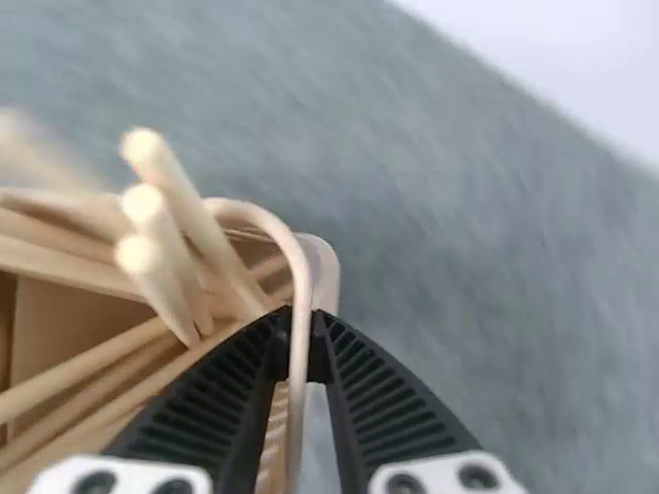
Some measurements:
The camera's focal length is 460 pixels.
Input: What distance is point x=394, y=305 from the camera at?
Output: I'd say 28.2 cm.
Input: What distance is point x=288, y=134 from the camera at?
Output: I'd say 29.9 cm.
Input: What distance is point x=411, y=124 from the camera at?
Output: I'd say 31.4 cm.
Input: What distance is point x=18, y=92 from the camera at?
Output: I'd say 27.7 cm.
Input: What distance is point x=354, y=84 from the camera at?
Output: I'd say 31.5 cm.
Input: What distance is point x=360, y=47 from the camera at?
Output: I'd say 32.2 cm.
